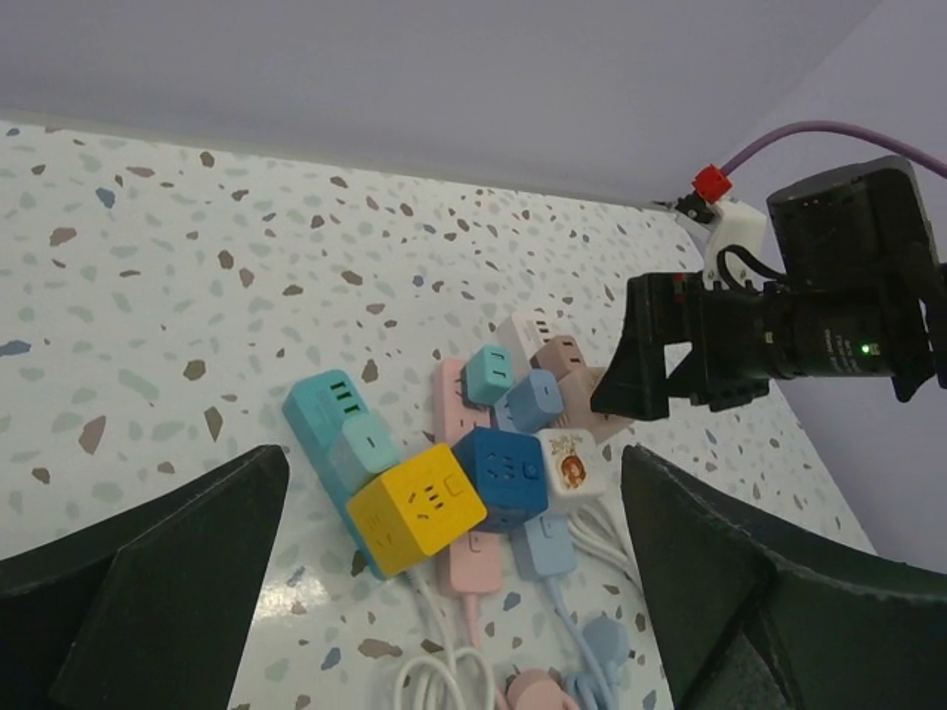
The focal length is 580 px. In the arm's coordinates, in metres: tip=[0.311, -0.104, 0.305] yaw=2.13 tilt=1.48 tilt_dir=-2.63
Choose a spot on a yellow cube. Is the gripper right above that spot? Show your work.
Yellow cube: at (418, 508)
Going straight down, the gripper lands at: (253, 644)
Error right in the image ≈ 0.069 m
Error up in the image ≈ 0.069 m
Image right, in the arm's axes = (cos(yaw), sin(yaw)) = (cos(2.13), sin(2.13)) = (-0.531, 0.848)
Image up, in the arm's axes = (-sin(yaw), cos(yaw)) = (-0.848, -0.531)
Move = error right × image right + error up × image up = 0.069 × (-0.531, 0.848) + 0.069 × (-0.848, -0.531) = (-0.095, 0.022) m
Goal = tip + move = (0.311, -0.104) + (-0.095, 0.022) = (0.216, -0.082) m
Distance to move = √((-0.095)² + 0.022²) = 0.098 m
Lined up (within 0.02 m)? 0.098 ≥ 0.02, so no
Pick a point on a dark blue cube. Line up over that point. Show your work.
Dark blue cube: at (511, 474)
Going straight down, the gripper lands at: (253, 644)
Error right in the image ≈ 0.141 m
Error up in the image ≈ 0.110 m
Image right, in the arm's axes = (cos(yaw), sin(yaw)) = (cos(2.13), sin(2.13)) = (-0.531, 0.848)
Image up, in the arm's axes = (-sin(yaw), cos(yaw)) = (-0.848, -0.531)
Move = error right × image right + error up × image up = 0.141 × (-0.531, 0.848) + 0.110 × (-0.848, -0.531) = (-0.168, 0.061) m
Goal = tip + move = (0.311, -0.104) + (-0.168, 0.061) = (0.143, -0.043) m
Distance to move = √((-0.168)² + 0.061²) = 0.179 m
Lined up already (within 0.02 m)? 0.179 ≥ 0.02, so no
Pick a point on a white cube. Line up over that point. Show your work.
White cube: at (570, 463)
Going straight down, the gripper lands at: (253, 644)
Error right in the image ≈ 0.195 m
Error up in the image ≈ 0.130 m
Image right, in the arm's axes = (cos(yaw), sin(yaw)) = (cos(2.13), sin(2.13)) = (-0.531, 0.848)
Image up, in the arm's axes = (-sin(yaw), cos(yaw)) = (-0.848, -0.531)
Move = error right × image right + error up × image up = 0.195 × (-0.531, 0.848) + 0.130 × (-0.848, -0.531) = (-0.214, 0.096) m
Goal = tip + move = (0.311, -0.104) + (-0.214, 0.096) = (0.097, -0.008) m
Distance to move = √((-0.214)² + 0.096²) = 0.235 m
Lined up already (within 0.02 m)? 0.235 ≥ 0.02, so no
